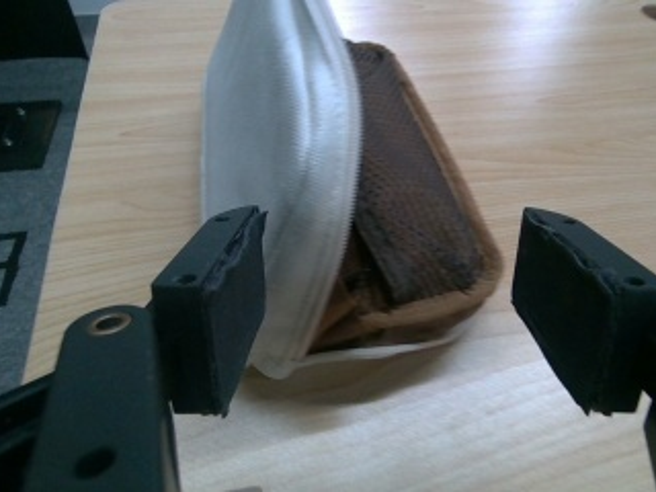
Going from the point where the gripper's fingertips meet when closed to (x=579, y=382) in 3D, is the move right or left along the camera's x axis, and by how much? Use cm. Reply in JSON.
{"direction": "right", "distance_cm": 2.8}

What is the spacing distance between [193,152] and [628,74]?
0.353m

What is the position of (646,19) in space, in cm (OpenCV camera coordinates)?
(32.2, -22.9, 42.1)

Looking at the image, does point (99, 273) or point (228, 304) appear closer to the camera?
point (228, 304)

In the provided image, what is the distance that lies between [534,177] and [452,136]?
0.197ft

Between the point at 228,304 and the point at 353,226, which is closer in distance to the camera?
the point at 228,304

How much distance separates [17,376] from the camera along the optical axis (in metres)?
0.860

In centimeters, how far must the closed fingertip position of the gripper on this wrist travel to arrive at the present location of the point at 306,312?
4.6

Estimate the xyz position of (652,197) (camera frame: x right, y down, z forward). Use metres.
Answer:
(0.202, -0.030, 0.260)

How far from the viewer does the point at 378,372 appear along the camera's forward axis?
0.188 metres

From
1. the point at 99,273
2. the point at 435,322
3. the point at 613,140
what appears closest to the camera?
the point at 435,322

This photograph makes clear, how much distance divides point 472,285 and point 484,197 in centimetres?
10.6

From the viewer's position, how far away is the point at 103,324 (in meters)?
0.074

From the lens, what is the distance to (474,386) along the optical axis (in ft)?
0.605

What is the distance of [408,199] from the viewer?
0.189 metres

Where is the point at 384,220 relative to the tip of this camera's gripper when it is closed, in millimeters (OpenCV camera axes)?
(5, -13, 71)

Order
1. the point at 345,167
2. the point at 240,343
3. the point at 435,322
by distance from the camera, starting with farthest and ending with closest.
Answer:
the point at 435,322 > the point at 345,167 > the point at 240,343

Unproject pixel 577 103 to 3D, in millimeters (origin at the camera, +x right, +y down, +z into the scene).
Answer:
(191, -109, 325)

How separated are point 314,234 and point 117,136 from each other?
0.690ft

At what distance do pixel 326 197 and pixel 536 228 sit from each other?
59 mm

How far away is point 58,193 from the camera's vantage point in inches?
45.64

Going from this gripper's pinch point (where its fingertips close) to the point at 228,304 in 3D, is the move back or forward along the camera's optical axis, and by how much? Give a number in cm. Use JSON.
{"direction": "back", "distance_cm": 2.7}

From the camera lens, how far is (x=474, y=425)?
0.174m

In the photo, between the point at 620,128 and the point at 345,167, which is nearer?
the point at 345,167

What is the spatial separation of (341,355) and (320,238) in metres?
0.057

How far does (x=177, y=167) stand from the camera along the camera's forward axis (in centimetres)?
26.9

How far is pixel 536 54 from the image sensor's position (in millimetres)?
369
